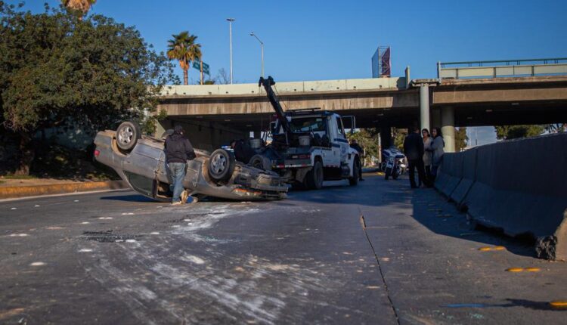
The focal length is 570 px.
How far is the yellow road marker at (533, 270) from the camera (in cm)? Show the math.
Edge pixels: (524, 269), (541, 269)
True span across the view ~ 14.9 cm
Span in pixels = 541 - 524 = 17 px
Distance = focal length * true span / span in pixels = 570 * 14.9 / 17 = 499.6 cm
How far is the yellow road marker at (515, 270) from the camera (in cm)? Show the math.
Edge pixels: (506, 269), (523, 269)
True span across the view ~ 16.3 cm
Span in pixels = 523 - 506 = 17 px
Distance = focal length * true span / span in pixels = 570 * 16.3 / 17 = 546.5 cm
